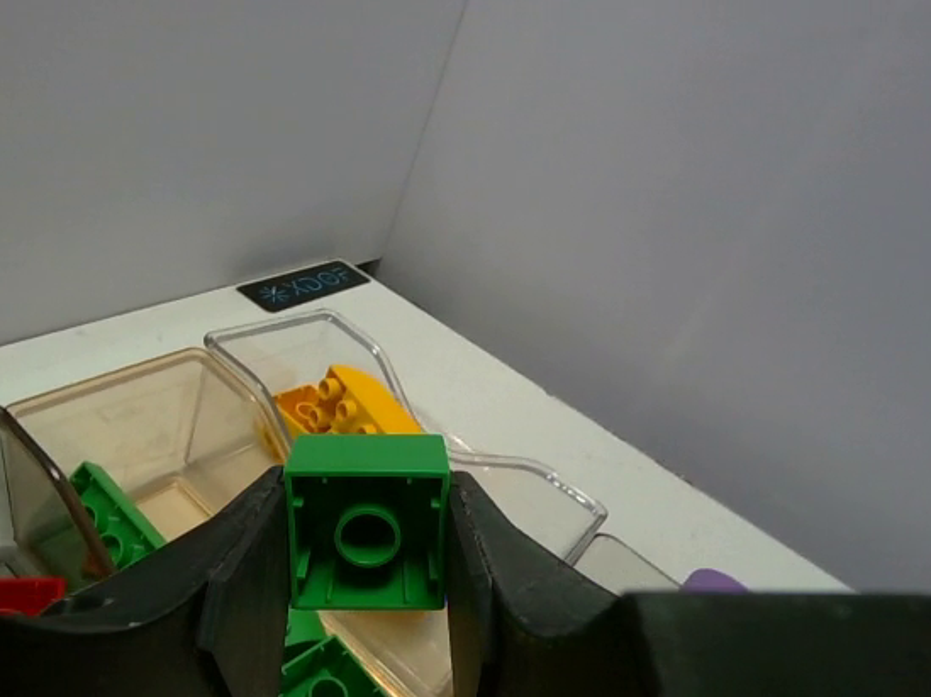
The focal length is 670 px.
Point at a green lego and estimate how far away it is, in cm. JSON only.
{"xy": [367, 497], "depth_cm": 13.1}
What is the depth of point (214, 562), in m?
0.090
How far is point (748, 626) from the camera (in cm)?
3.3
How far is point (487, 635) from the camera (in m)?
0.072
